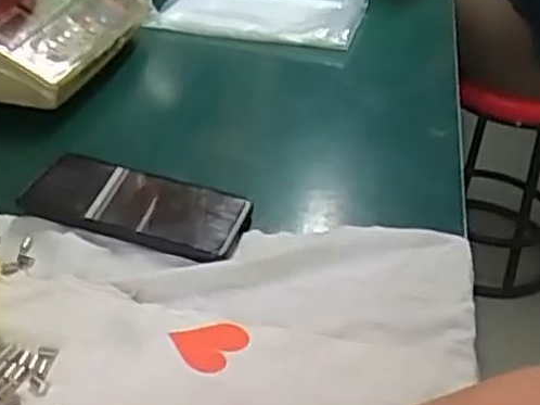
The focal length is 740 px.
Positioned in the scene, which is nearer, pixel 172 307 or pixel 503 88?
pixel 172 307

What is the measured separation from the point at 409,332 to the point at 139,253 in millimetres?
193

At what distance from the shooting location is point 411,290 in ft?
1.66

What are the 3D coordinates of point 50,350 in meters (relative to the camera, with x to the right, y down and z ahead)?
(-0.129, 0.087, 0.438)

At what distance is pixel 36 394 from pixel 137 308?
0.08 metres

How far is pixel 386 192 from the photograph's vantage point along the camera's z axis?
616 millimetres

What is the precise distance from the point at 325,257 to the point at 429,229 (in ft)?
0.30

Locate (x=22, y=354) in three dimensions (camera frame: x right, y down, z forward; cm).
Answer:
(-14.4, 8.8, 43.4)

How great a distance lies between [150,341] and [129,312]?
0.03 metres

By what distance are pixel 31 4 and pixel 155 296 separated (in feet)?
1.29

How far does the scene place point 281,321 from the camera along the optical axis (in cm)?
46.8

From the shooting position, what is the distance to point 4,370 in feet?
1.39

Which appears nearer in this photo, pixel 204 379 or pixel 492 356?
pixel 204 379

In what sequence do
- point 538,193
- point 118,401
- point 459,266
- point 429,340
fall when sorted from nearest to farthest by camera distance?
1. point 118,401
2. point 429,340
3. point 459,266
4. point 538,193

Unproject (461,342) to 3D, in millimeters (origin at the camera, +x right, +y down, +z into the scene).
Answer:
(118, 86, 465)

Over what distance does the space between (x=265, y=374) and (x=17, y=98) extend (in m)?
0.38

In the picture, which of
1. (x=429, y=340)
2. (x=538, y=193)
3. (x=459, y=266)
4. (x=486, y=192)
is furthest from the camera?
(x=486, y=192)

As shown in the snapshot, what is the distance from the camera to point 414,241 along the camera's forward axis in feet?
1.80

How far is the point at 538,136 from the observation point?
5.097 ft

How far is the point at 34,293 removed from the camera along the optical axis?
0.47m

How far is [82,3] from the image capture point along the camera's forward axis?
779mm

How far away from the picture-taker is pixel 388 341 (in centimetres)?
46.3

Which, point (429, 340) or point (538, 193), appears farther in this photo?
point (538, 193)
